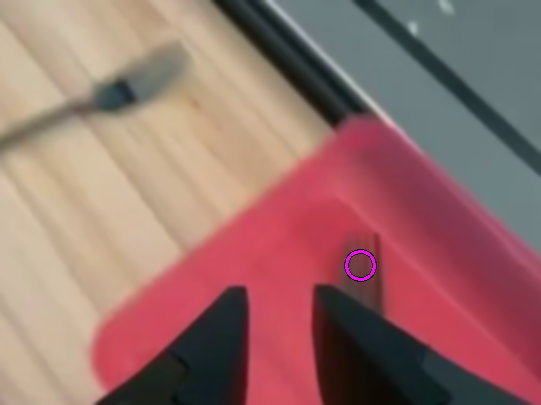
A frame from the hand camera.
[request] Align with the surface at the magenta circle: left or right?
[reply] Right
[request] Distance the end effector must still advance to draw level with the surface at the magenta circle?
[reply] 168 mm
